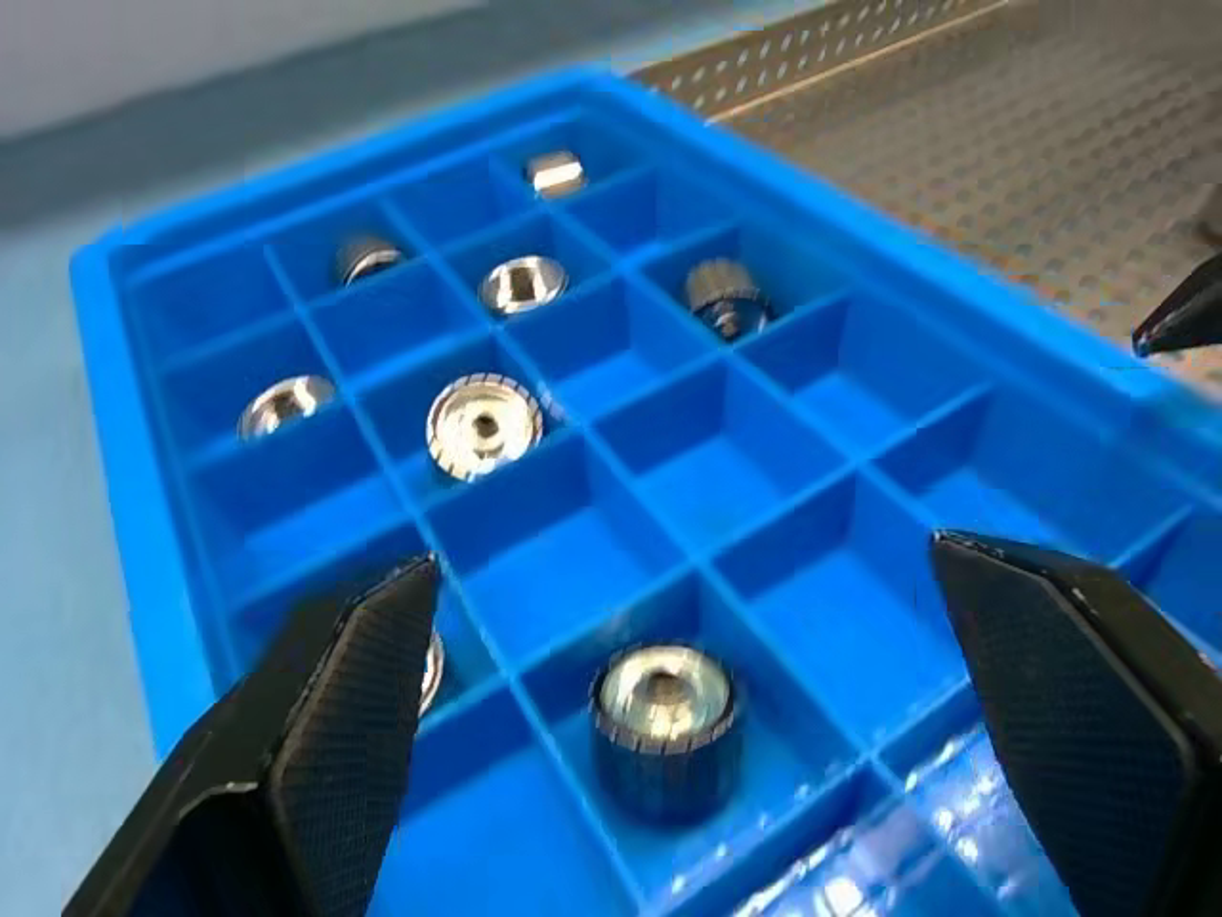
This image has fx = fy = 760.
object width the roller	33 mm
camera depth of the roller	169 mm
